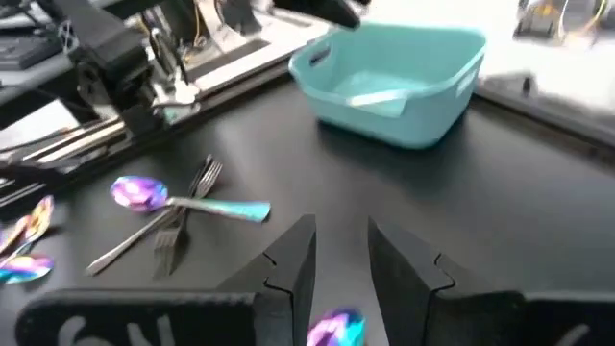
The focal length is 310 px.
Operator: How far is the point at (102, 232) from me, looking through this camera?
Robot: 35.7 cm
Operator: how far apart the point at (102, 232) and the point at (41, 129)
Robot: 54.3 cm
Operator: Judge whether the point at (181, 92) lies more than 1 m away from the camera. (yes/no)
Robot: no
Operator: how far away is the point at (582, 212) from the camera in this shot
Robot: 24.9 cm
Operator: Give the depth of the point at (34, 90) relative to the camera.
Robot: 67.0 cm
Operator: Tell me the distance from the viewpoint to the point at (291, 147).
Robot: 39.8 cm
